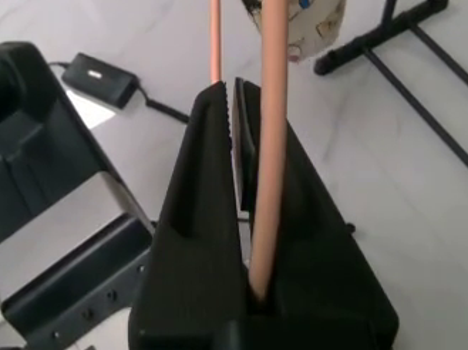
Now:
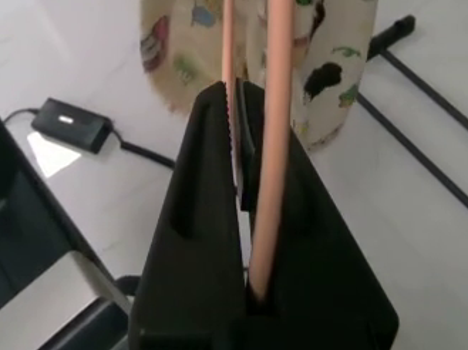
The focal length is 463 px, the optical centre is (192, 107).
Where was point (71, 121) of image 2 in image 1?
[100, 76]
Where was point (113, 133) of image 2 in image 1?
[139, 90]
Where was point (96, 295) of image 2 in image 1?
[121, 210]
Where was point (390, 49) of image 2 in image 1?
[420, 24]
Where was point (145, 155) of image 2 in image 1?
[168, 113]
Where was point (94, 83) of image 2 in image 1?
[124, 41]
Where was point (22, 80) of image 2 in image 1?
[54, 35]
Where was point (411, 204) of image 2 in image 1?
[428, 177]
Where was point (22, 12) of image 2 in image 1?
out of view
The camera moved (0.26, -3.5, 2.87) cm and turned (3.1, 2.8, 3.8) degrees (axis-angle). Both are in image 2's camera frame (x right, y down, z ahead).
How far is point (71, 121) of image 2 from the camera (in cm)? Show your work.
In image 1: (100, 76)
Lens distortion: small
Without the rotation = (100, 76) rotated by (-3.1, -2.8, -3.8) degrees = (75, 108)
Parallax in y = 108 − 121 = -13 px
Pixels from centre = 108 − 107 = 1 px
Depth = (focal length × move down − pixels from centre × move ahead) / parallax = (463 × (-3.5) − 1 × 2.87) / (-13) = (-1620.5 − 2.87) / (-13) = -1623.37 / (-13) = 124.9 cm
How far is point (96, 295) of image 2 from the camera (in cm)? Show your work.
In image 1: (121, 210)
Lens distortion: small
Without the rotation = (121, 210) rotated by (-3.1, -2.8, -3.8) degrees = (105, 243)
Parallax in y = 243 − 295 = -52 px
Pixels from centre = 243 − 107 = 136 px
Depth = (focal length × move down − pixels from centre × move ahead) / parallax = (463 × (-3.5) − 136 × 2.87) / (-52) = (-1620.5 − 390.32) / (-52) = -2010.82 / (-52) = 38.7 cm
